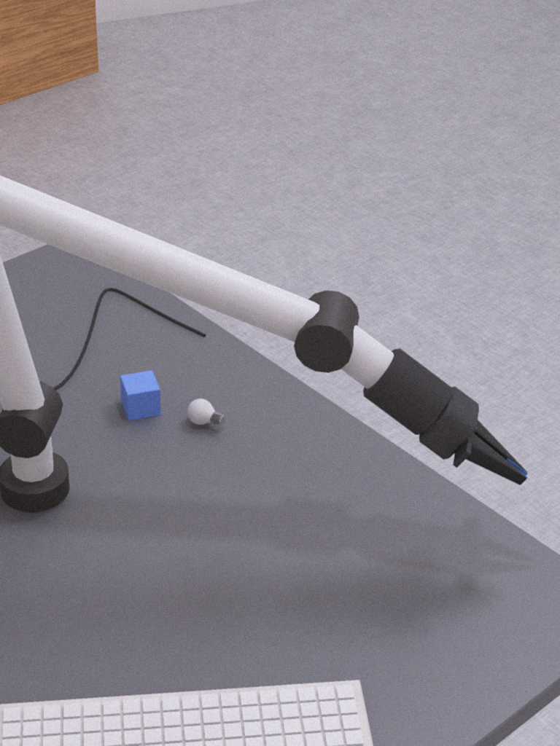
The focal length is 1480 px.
which is nearer, the block located at [140, 395] or the point at [40, 206]
a. the point at [40, 206]
b. the block located at [140, 395]
a. the point at [40, 206]
how far the bulb located at [204, 413] from the block located at [140, 395]
a. 0.3ft
b. 0.4ft
a. 0.3ft
What distance separates the bulb located at [204, 413] from the camera?
a. 5.9ft
b. 2.9ft
c. 11.7ft
d. 1.5ft
a. 5.9ft
which one closer to camera, the point at [271, 159] or the point at [117, 656]?
a. the point at [117, 656]
b. the point at [271, 159]
a. the point at [117, 656]
Which is farther out, the point at [212, 298] or the point at [182, 304]?
a. the point at [182, 304]
b. the point at [212, 298]
a. the point at [182, 304]
Can you tell if the point at [312, 712] is more than 8ft away from the camera?
a. No
b. Yes
a. No
